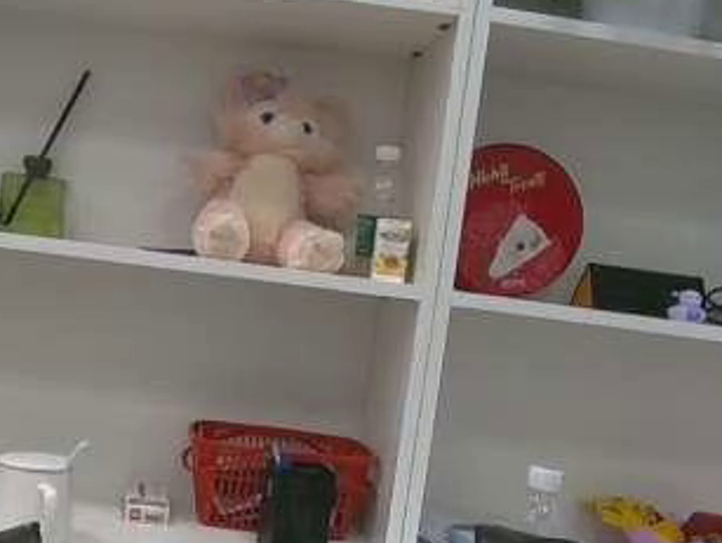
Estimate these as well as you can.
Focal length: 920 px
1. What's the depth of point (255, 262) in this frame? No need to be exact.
I'd say 120 cm.
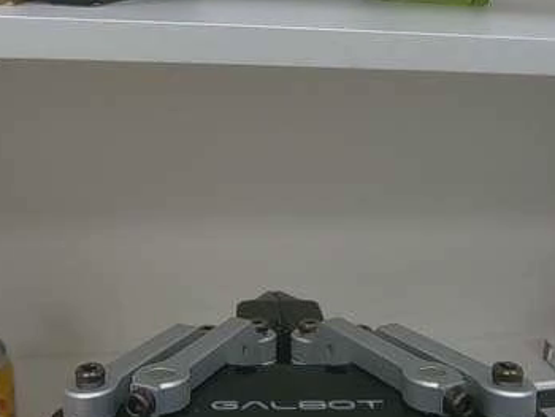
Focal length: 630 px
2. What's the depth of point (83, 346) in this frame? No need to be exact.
I'd say 58 cm.
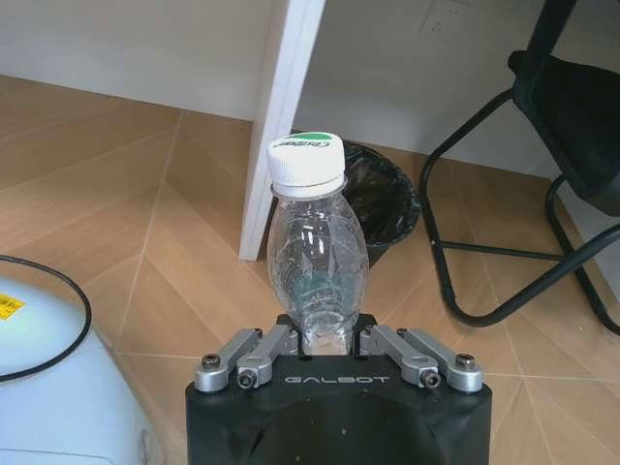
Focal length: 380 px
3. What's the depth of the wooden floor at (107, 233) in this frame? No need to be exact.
I'd say 76 cm.
